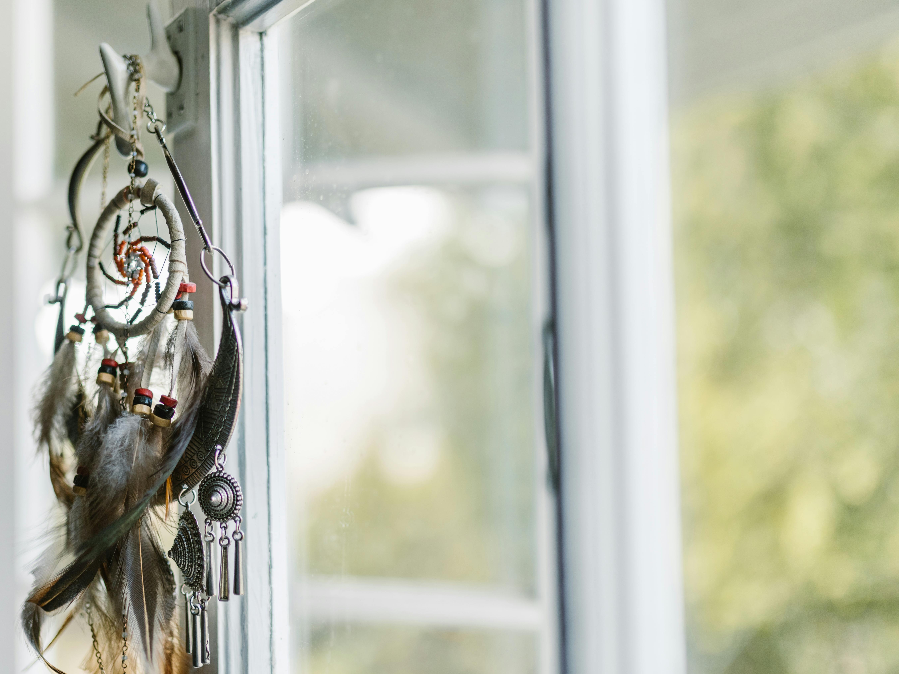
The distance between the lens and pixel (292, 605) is 371 millimetres.
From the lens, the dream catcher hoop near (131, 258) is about 325 millimetres away.
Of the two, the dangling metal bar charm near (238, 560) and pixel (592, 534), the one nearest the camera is the dangling metal bar charm near (238, 560).
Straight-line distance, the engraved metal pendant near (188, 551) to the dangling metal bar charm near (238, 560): 25 millimetres.
